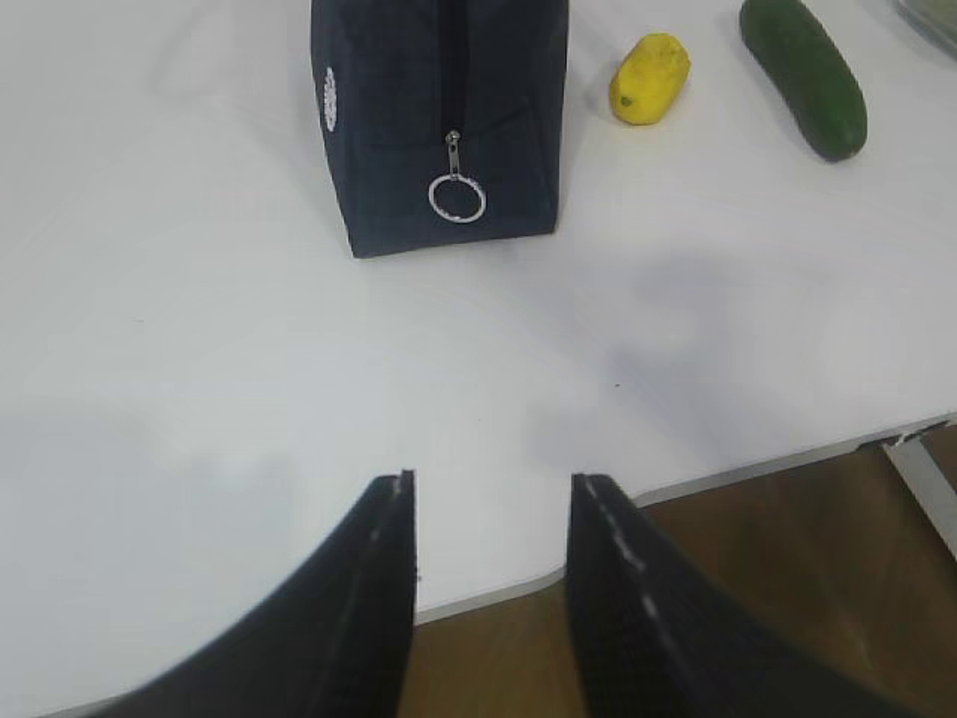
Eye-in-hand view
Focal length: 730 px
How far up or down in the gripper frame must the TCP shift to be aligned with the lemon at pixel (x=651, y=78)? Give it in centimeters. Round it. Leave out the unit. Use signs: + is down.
-6
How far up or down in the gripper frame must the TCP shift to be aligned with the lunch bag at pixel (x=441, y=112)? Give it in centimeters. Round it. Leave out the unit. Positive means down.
-5
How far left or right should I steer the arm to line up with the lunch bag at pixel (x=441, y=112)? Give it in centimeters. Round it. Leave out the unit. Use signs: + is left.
+2
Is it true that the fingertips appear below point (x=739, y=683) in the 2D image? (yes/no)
no
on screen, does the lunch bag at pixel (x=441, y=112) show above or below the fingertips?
above
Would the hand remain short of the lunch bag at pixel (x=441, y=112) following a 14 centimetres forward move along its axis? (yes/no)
yes
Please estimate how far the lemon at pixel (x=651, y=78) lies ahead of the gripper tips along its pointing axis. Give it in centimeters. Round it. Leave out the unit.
40
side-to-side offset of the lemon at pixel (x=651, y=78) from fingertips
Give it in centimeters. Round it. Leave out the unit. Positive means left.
-10
